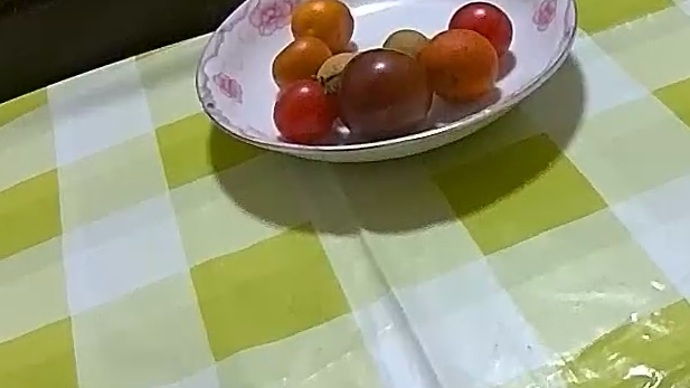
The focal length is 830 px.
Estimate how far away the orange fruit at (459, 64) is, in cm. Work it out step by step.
Real span ≈ 3.2 cm
Edge pixels: (428, 79), (495, 49)
Span in pixels = sqrt((495 - 428)^2 + (79 - 49)^2) = 73 px
Distance = focal length * real span / span in pixels = 830 * 3.2 / 73 = 36.4 cm
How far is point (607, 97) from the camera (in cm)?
36.5
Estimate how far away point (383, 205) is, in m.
0.342
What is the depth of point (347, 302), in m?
0.310
